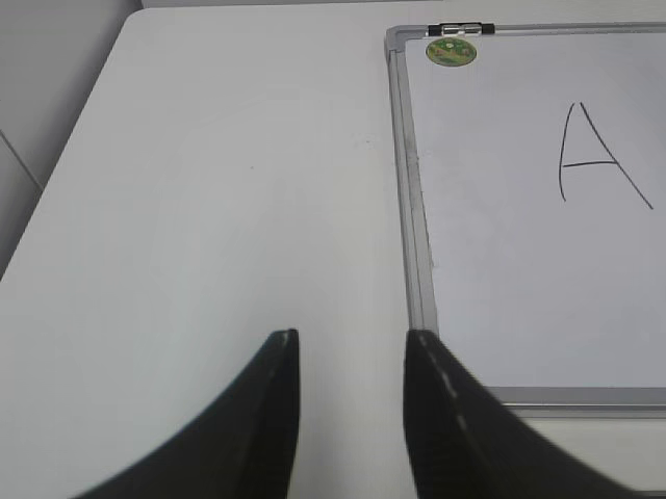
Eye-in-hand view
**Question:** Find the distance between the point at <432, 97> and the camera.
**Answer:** 53.6 cm.

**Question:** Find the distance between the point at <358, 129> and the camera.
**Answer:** 51.4 cm.

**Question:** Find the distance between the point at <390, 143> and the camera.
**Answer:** 50.0 cm.

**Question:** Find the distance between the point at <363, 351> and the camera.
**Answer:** 36.5 cm.

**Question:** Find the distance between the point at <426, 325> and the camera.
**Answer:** 37.3 cm.

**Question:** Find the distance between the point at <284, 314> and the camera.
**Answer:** 38.6 cm.

